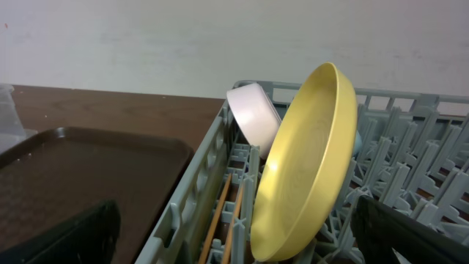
| camera depth of the yellow plate near (310,154) | 250 millimetres |
| gripper advance to level with the chopstick near (217,210) | 149 millimetres |
| the dark brown serving tray near (75,167) depth value | 377 millimetres |
| distance, fingertips to the grey rack near (407,169) | 238 millimetres |
| sideways alignment to the dark brown serving tray near (75,167) | Left: 251 millimetres |
| left or right the chopstick near (217,210) | Left |
| the yellow plate near (310,154) side-to-side offset | Right: 81 millimetres |
